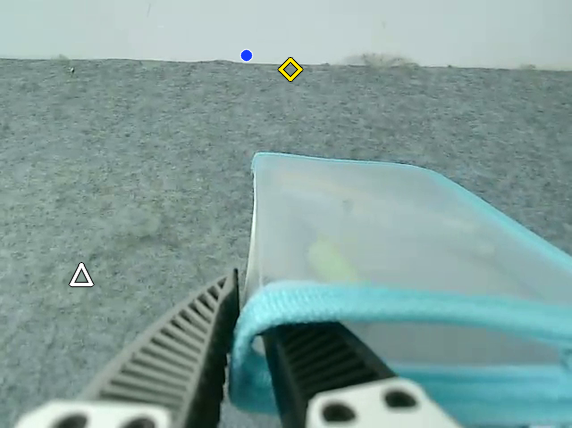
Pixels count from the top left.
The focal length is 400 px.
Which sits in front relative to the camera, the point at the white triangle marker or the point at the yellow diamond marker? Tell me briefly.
That's the point at the white triangle marker.

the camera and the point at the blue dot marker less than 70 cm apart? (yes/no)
yes

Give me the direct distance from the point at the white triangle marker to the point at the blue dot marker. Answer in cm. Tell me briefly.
I'd say 23.5 cm.

